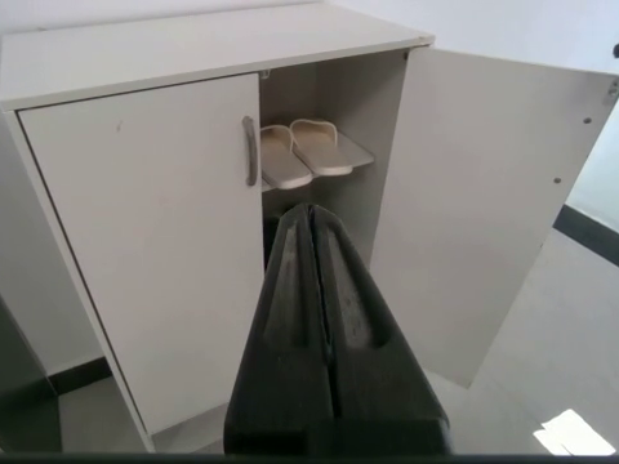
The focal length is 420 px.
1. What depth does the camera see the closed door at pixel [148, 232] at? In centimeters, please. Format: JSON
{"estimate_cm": 49.1}
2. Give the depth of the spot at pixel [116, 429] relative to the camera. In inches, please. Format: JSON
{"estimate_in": 35.0}
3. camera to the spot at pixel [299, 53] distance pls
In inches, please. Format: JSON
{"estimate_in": 18.2}
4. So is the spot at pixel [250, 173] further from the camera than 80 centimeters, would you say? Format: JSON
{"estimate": false}
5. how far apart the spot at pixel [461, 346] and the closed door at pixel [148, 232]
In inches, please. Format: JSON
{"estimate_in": 22.8}
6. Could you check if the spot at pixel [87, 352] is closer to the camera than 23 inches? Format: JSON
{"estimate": false}
